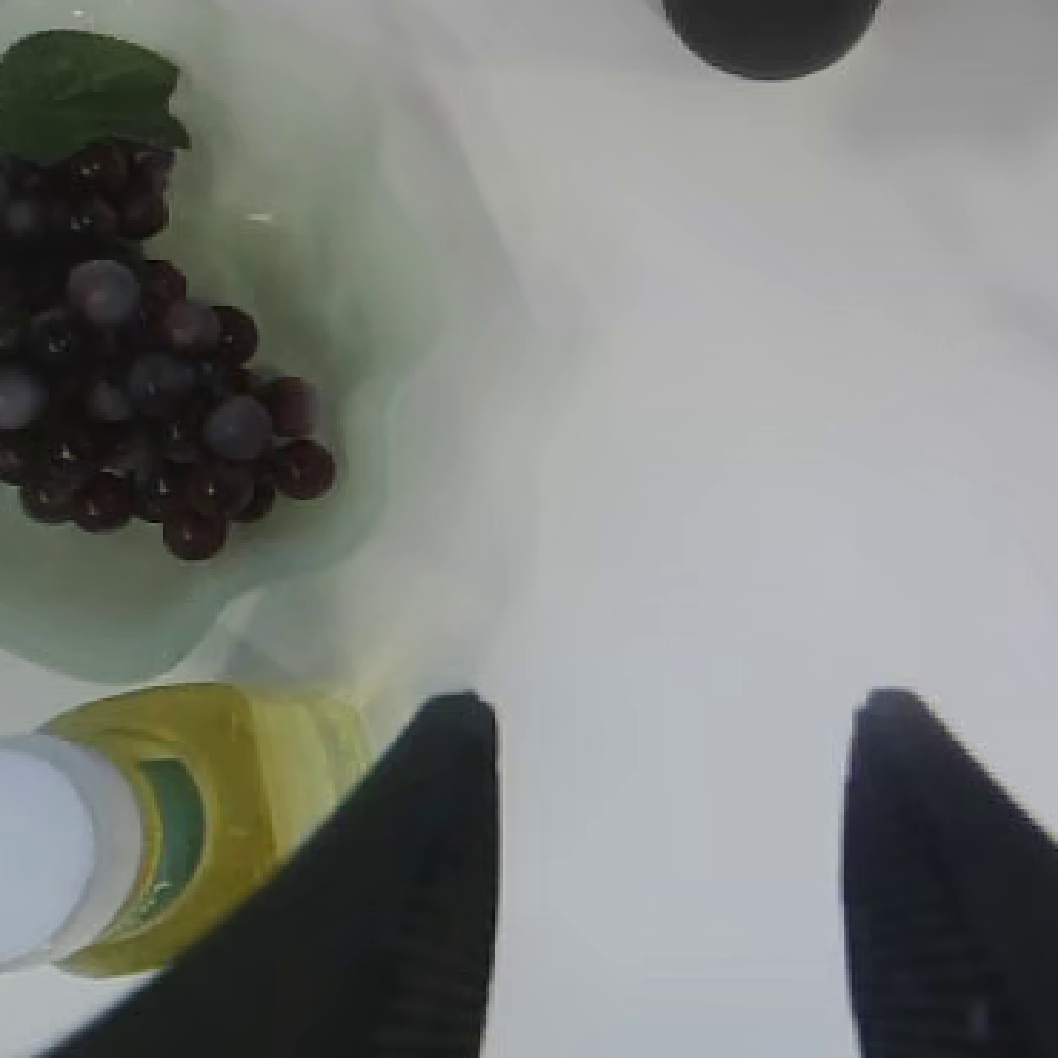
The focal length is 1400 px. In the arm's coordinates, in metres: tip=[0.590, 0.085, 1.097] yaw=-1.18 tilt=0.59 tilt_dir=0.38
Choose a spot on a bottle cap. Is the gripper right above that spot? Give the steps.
Bottle cap: pixel (10, 844)
Spot straight below the gripper: (650, 750)
Offset right in the picture ~ -0.112 m
Offset up in the picture ~ -0.014 m
Picture right, in the arm's axes = (cos(yaw), sin(yaw)) = (cos(-1.18), sin(-1.18)) = (0.381, -0.925)
Picture up, in the arm's axes = (-sin(yaw), cos(yaw)) = (0.925, 0.381)
Move = offset right * picture right + offset up * picture up = -0.112 * (0.381, -0.925) + (-0.014) * (0.925, 0.381) = (-0.056, 0.098) m
Target = tip + move = (0.590, 0.085) + (-0.056, 0.098) = (0.534, 0.183) m
Length of the move = sqrt((-0.056)**2 + 0.098**2) = 0.113 m
Lined up (within 0.02 m)? 0.113 >= 0.02, so no
